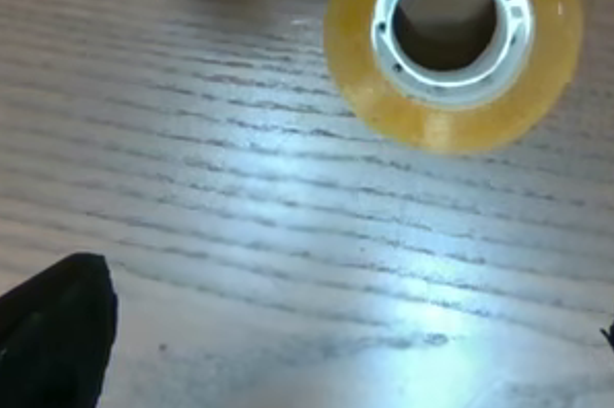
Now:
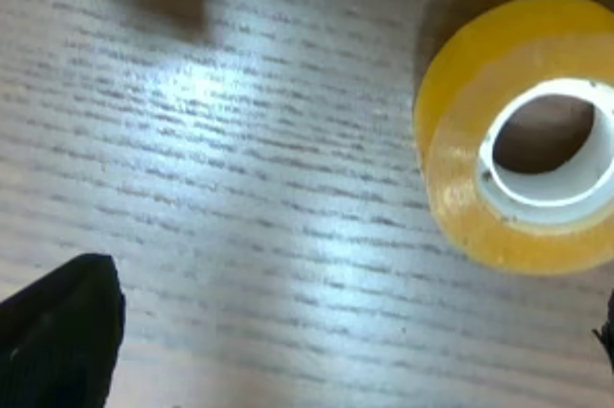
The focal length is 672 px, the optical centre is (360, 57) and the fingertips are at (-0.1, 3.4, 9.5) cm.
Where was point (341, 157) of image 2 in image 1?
[273, 71]
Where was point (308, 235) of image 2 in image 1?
[255, 153]
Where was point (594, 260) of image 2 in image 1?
[507, 134]
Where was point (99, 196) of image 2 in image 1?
[69, 127]
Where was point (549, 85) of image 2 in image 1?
out of view
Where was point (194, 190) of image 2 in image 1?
[149, 114]
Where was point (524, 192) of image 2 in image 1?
[434, 77]
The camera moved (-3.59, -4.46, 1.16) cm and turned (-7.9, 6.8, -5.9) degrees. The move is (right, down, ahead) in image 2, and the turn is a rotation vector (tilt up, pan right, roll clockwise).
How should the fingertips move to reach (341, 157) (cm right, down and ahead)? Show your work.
Same point in image 1: (273, 71)
Lens distortion: small
Without the rotation = (273, 71) rotated by (7.9, -6.8, 5.9) degrees = (193, -36)
Shift in y = -36 - 157 = -193 px
Pixels from centre = -36 - 57 = -93 px
Depth = (focal length × move down - pixels from centre × move ahead) / shift = (672 × (-4.46) - (-93) × 1.16) / (-193) = (-2997.12 - (-107.88)) / (-193) = -2889.24 / (-193) = 15.0 cm
Right of the camera = (x - centre x) × depth / focal length = (341 - 360) × 15.0 / 672 = -0.4 cm
Down from the camera = (y - centre y) × depth / focal length = (157 - 57) × 15.0 / 672 = 2.2 cm
From the fingertips = (right, down, depth) - fingertips = (-0.4, 2.2, 15.0) - (-0.1, 3.4, 9.5) = (-0.3, -1.2, 5.5) cm
Between the fingers? no
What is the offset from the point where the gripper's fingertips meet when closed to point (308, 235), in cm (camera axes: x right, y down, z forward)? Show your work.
Same point in image 1: (255, 153)
Lens distortion: small
Without the rotation = (255, 153) rotated by (7.9, -6.8, 5.9) degrees = (168, 45)
Shift in y = 45 - 235 = -190 px
Pixels from centre = 45 - 57 = -12 px
Depth = (focal length × move down - pixels from centre × move ahead) / shift = (672 × (-4.46) - (-12) × 1.16) / (-190) = (-2997.12 - (-13.92)) / (-190) = -2983.2 / (-190) = 15.7 cm
Right of the camera = (x - centre x) × depth / focal length = (308 - 360) × 15.7 / 672 = -1.2 cm
Down from the camera = (y - centre y) × depth / focal length = (235 - 57) × 15.7 / 672 = 4.2 cm
From the fingertips = (right, down, depth) - fingertips = (-1.2, 4.2, 15.7) - (-0.1, 3.4, 9.5) = (-1.1, 0.8, 6.2) cm
Between the fingers? no
